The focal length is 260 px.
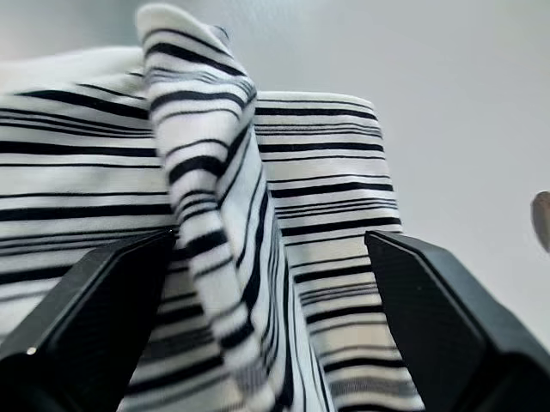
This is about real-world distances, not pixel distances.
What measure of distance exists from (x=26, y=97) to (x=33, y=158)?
2.0 cm

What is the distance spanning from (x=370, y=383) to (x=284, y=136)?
11.1 centimetres

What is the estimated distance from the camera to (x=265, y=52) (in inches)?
5.02

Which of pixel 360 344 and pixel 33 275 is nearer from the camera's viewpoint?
pixel 33 275

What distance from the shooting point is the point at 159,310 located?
3.41 inches

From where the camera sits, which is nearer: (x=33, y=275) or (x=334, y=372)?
(x=33, y=275)

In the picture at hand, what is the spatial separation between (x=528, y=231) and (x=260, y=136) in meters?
0.182

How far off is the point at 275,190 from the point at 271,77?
0.056m

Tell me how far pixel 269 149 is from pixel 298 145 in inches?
0.56

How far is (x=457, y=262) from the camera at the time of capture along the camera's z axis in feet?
0.209

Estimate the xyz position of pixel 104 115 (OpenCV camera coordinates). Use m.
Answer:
(-0.059, -0.037, 0.091)

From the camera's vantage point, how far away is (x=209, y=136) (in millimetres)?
77

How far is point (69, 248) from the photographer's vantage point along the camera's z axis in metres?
0.082

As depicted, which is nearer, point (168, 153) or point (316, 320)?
point (168, 153)

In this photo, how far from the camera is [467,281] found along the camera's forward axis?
0.058 meters

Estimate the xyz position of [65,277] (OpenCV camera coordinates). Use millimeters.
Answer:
(-49, 13, 61)

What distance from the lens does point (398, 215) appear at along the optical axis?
0.418 ft

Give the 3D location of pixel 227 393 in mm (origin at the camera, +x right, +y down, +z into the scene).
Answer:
(-15, 55, 84)

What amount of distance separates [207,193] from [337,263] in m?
0.066

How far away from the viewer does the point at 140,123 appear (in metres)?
0.094

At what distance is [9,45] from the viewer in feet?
0.306
